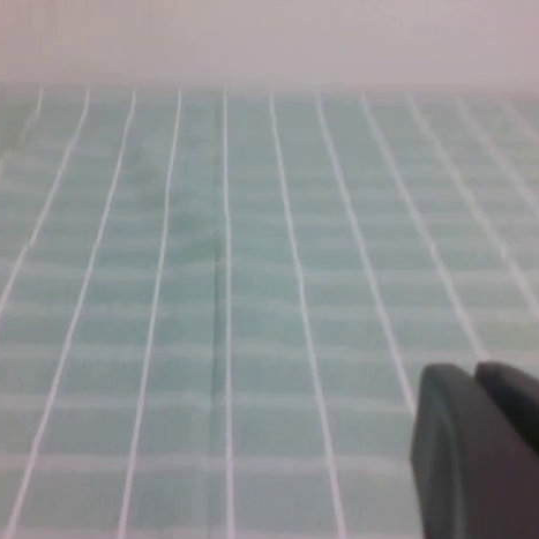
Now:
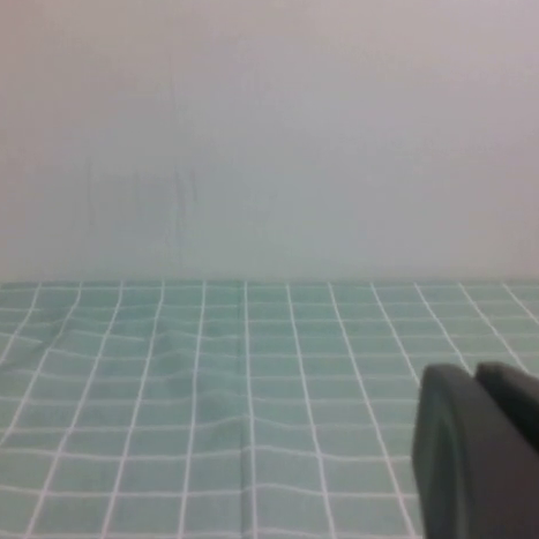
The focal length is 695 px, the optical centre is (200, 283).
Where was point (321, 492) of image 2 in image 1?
[299, 299]
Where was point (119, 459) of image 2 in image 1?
[81, 268]
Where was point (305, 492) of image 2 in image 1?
[282, 299]
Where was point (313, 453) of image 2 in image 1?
[292, 264]
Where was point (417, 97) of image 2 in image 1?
out of view
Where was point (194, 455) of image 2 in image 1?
[163, 265]
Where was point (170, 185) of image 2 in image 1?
out of view
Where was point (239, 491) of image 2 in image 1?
[211, 297]
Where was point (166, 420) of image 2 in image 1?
[134, 234]
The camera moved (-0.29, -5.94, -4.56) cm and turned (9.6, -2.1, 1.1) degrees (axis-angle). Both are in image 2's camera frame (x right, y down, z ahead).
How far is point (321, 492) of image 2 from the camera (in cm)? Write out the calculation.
In image 1: (299, 299)
Lens distortion: small
Corrected for the turn = (299, 299) rotated by (-9.6, 2.1, -1.1) degrees = (329, 415)
Disparity in y = 415 − 492 = -77 px
Pixels from centre = 415 − 283 = 132 px
Depth = (focal length × move down − pixels from centre × move ahead) / disparity = (695 × (-5.94) − 132 × (-4.56)) / (-77) = (-4128.3 − (-601.92)) / (-77) = -3526.38 / (-77) = 45.8 cm
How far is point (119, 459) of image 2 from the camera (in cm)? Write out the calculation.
In image 1: (81, 268)
Lens distortion: small
Corrected for the turn = (81, 268) rotated by (-9.6, 2.1, -1.1) degrees = (107, 387)
Disparity in y = 387 − 459 = -72 px
Pixels from centre = 387 − 283 = 104 px
Depth = (focal length × move down − pixels from centre × move ahead) / disparity = (695 × (-5.94) − 104 × (-4.56)) / (-72) = (-4128.3 − (-474.24)) / (-72) = -3654.06 / (-72) = 50.8 cm
